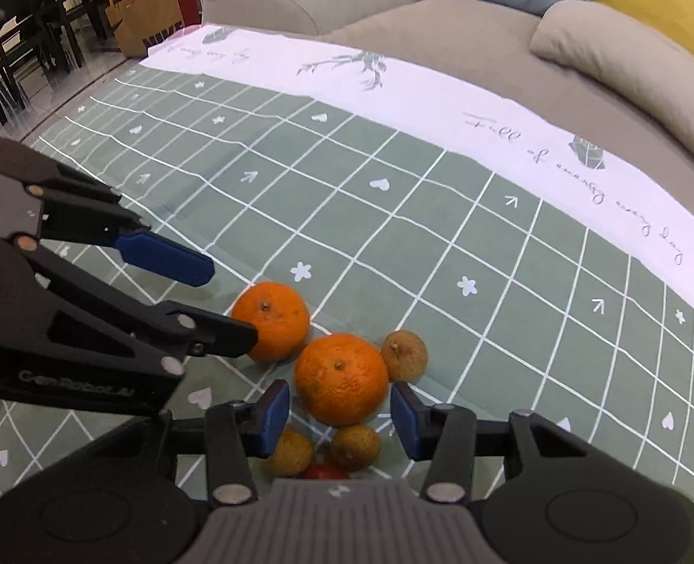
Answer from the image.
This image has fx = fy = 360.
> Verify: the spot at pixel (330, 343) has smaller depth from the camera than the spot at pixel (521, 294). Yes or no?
Yes
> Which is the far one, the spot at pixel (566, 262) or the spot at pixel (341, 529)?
The spot at pixel (566, 262)
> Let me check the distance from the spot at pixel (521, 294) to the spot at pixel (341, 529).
218 mm
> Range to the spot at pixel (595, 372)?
194 mm
